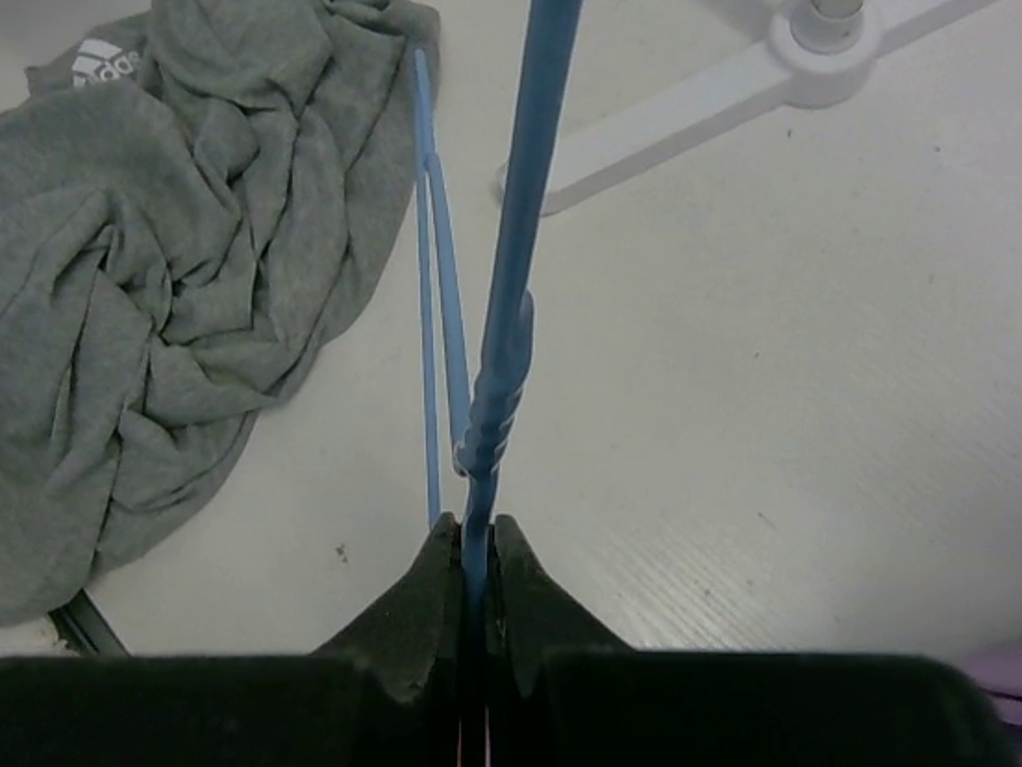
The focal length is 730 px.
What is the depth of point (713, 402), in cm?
35.7
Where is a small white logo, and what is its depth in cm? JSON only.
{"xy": [99, 60], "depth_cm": 44.1}
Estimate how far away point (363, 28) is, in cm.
42.1
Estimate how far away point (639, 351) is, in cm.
37.0
